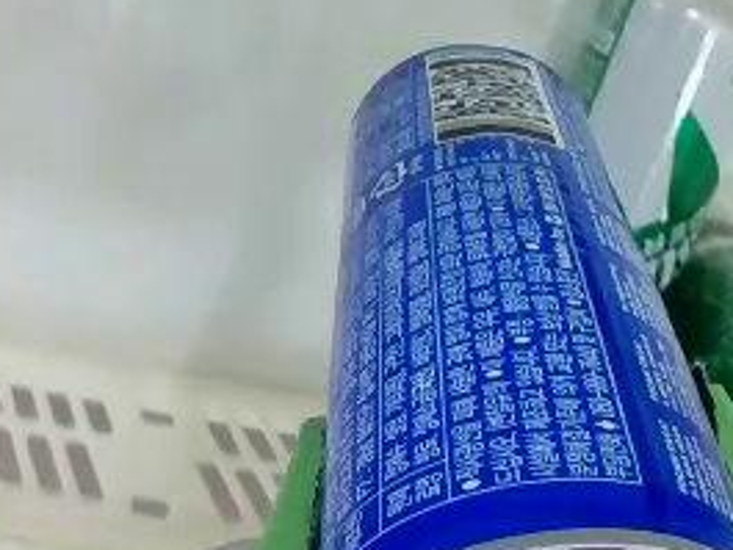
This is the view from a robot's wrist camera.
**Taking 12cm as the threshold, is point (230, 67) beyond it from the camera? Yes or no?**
Yes.

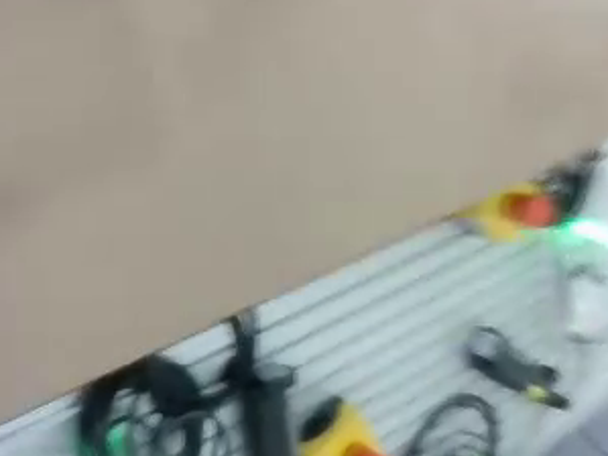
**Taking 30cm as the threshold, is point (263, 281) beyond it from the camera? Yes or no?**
Yes.

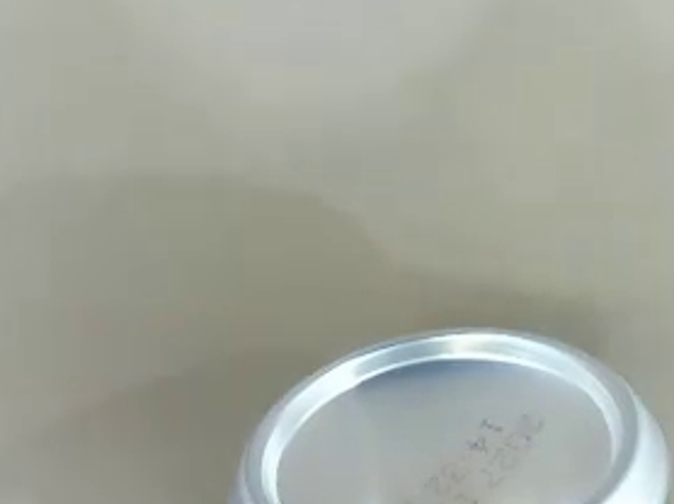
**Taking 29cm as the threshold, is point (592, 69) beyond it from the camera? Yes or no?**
No.

